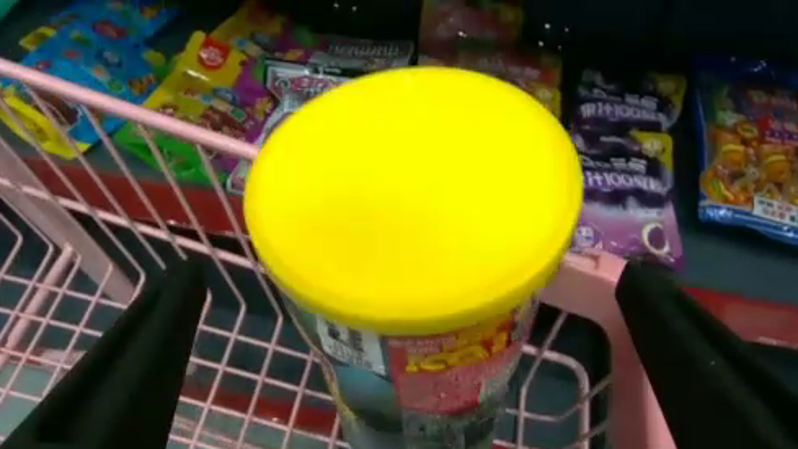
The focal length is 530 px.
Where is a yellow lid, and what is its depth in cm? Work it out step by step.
Location: (413, 190)
Edge pixels: (245, 200), (580, 200)
Apparent size = 580 − 245 = 335 px
True size ≈ 6.4 cm
Depth = focal length × true size / apparent size = 530 × 6.4 / 335 = 10.1 cm
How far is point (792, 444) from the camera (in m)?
0.074
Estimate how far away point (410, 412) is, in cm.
13.1
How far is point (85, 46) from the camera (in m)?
0.499
